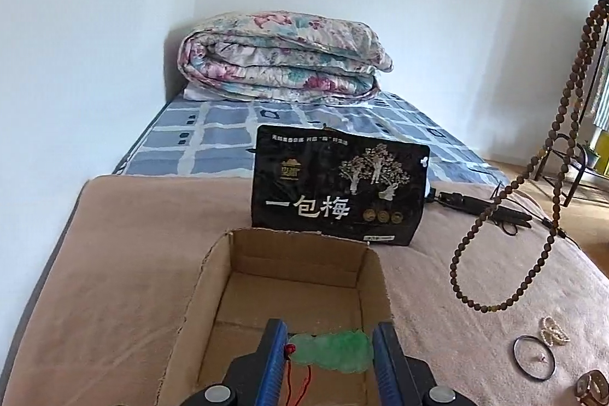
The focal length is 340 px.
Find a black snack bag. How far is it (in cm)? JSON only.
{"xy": [339, 184], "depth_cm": 44.0}
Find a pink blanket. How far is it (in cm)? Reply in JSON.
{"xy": [108, 313], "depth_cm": 30.4}
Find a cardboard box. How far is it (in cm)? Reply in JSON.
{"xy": [321, 283], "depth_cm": 39.4}
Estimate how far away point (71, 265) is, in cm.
34.0
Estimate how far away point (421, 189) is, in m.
0.454
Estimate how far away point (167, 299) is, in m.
0.339
